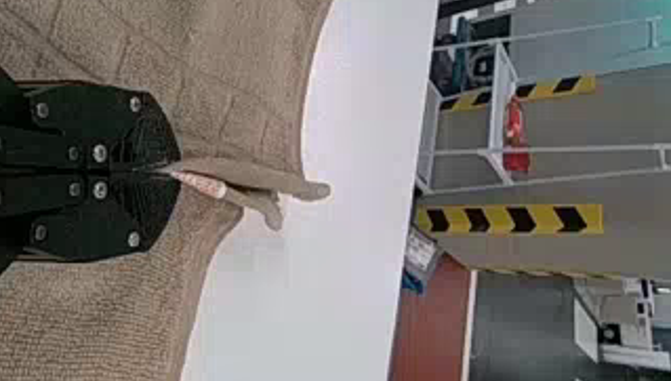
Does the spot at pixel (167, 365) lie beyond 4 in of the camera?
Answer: Yes.
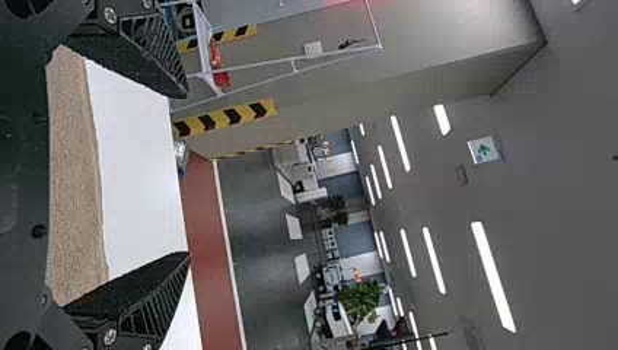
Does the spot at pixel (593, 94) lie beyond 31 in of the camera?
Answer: Yes.
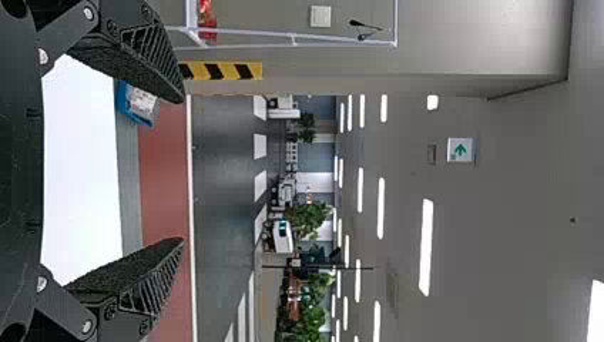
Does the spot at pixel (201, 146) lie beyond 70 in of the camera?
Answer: Yes.
